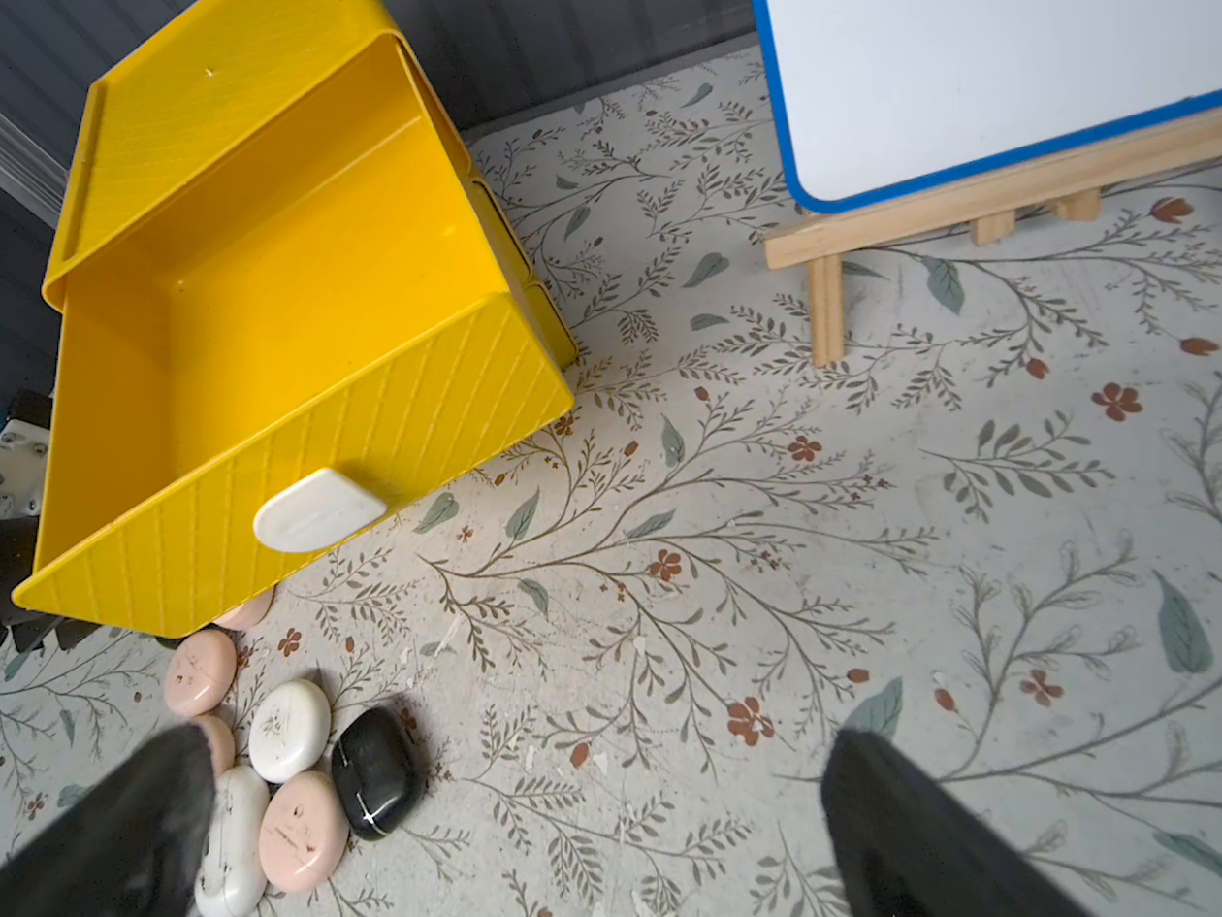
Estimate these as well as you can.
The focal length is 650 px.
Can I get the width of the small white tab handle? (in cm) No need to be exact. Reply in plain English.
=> It measures about 4 cm.
